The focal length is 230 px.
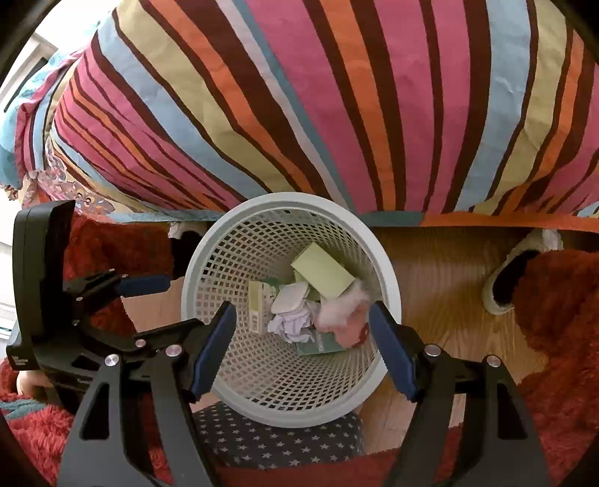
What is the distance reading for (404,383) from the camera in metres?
0.07

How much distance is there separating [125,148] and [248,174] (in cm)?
16.5

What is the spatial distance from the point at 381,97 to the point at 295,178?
4.81 inches

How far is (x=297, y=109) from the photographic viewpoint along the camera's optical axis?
13.3cm

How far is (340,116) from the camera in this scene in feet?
0.43

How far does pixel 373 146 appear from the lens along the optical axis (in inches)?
5.91

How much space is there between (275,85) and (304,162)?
80mm

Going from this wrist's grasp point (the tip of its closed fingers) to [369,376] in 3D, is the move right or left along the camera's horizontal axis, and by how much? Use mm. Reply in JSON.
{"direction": "right", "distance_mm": 61}

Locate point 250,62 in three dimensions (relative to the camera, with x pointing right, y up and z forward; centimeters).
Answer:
(-3.0, 10.9, 10.2)

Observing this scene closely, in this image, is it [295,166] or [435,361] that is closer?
[435,361]

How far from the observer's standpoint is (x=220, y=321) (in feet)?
0.31

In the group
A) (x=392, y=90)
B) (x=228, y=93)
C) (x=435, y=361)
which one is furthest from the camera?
(x=228, y=93)

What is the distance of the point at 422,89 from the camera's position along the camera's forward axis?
0.09 meters

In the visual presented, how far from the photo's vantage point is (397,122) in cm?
12.2

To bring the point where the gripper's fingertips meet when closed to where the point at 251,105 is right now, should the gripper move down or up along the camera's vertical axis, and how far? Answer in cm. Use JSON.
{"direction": "up", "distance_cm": 13.4}

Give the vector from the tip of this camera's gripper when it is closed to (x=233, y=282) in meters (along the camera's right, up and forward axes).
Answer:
(-0.094, -0.013, 0.172)

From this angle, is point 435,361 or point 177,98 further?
point 177,98

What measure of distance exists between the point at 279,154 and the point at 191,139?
0.09m

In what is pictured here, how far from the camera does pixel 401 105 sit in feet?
0.36

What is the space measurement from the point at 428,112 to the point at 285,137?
4.17 inches

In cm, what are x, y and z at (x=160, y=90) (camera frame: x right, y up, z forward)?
(-11.0, 12.1, 12.2)

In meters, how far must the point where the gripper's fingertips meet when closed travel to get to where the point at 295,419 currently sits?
0.15

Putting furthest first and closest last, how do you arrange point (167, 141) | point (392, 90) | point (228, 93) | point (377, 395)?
1. point (377, 395)
2. point (167, 141)
3. point (228, 93)
4. point (392, 90)

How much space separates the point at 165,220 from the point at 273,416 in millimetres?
435

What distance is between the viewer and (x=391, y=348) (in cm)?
8.4

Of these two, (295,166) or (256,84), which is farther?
(295,166)

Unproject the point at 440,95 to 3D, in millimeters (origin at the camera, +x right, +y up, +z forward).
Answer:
(79, 86, 92)
